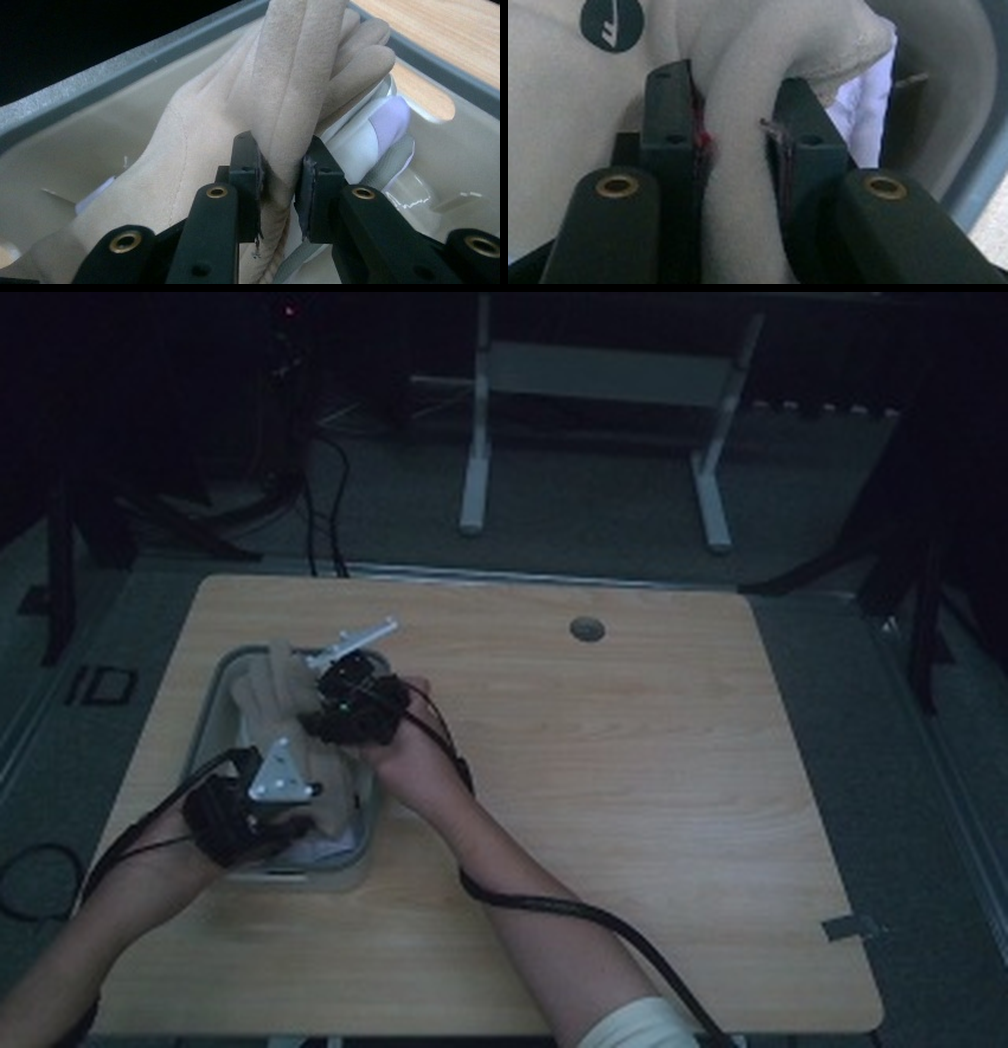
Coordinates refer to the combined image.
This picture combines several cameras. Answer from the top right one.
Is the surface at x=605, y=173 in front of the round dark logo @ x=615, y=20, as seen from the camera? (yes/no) yes
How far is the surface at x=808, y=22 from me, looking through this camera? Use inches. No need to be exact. 4 inches
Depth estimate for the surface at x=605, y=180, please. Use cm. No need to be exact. 7 centimetres
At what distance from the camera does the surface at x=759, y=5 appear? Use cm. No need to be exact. 10 centimetres
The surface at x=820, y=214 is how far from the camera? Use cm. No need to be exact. 8 centimetres
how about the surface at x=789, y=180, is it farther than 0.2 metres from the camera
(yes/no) no
